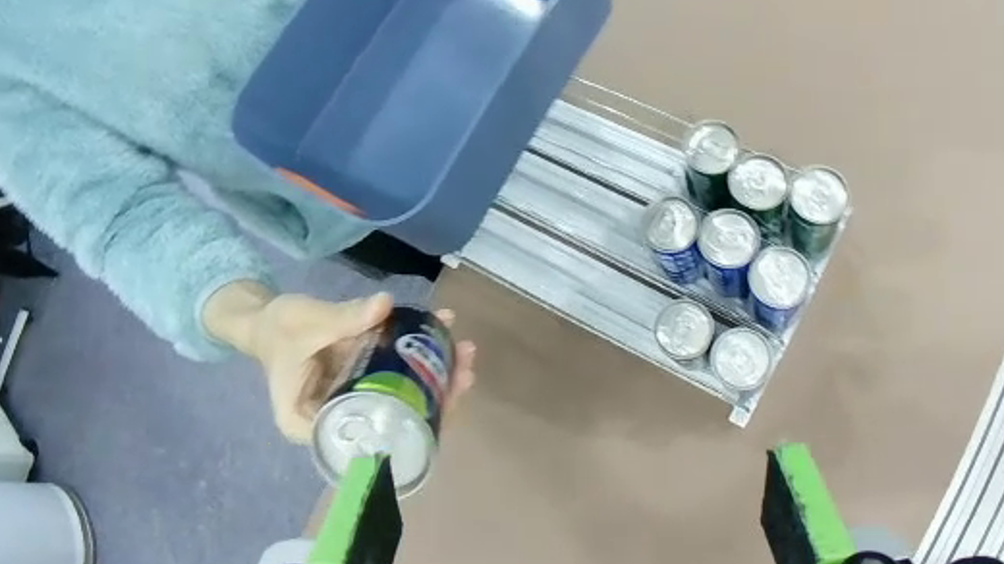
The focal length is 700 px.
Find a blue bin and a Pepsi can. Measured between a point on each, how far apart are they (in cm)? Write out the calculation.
Blue bin: at (418, 68), depth ≈ 58.1 cm
Pepsi can: at (726, 232), depth ≈ 57.7 cm
Offset across the image ≈ 30.0 cm
Depth offset = 58.1 - 57.7 = 0.4 cm
Distance = √(offset across the image² + depth offset²) = √(30.0² + 0.4²) = 30.0 cm
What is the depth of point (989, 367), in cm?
62.3
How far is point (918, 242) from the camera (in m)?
0.674
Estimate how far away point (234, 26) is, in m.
0.522
